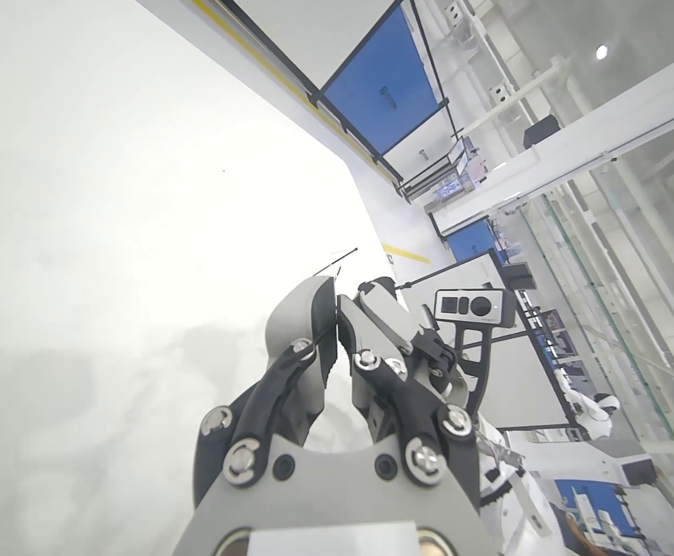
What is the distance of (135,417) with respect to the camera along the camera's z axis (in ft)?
0.487

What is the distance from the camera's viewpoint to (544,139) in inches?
111.84

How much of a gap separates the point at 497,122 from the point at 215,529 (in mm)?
4868

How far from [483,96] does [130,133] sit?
4.718m

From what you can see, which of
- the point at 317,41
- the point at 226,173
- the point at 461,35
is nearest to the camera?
the point at 226,173

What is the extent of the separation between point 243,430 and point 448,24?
5.046 m

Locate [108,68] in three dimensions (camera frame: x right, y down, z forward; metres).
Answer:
(-0.222, -0.203, 0.233)

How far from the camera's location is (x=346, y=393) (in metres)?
0.316

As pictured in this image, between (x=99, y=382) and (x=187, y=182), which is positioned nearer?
(x=99, y=382)

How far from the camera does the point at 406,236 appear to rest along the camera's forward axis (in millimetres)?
3104

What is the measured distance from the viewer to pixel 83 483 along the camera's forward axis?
11.7 cm

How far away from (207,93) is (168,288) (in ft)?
0.954

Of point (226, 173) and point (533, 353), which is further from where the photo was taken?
point (533, 353)

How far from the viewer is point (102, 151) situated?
20.1 centimetres

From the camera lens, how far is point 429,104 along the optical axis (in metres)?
2.705

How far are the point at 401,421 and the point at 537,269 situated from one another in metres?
4.792

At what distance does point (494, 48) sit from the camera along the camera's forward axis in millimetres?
3384

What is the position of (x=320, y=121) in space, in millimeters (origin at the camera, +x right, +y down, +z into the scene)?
(-144, -1397, 2263)

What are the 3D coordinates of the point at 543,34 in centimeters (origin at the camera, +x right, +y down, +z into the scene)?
(254.9, -301.8, 299.5)

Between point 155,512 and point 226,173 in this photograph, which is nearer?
point 155,512

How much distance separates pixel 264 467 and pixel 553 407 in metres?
1.118

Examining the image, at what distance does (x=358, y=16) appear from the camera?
175.5 cm

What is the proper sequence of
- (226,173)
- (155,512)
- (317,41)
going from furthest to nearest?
(317,41)
(226,173)
(155,512)
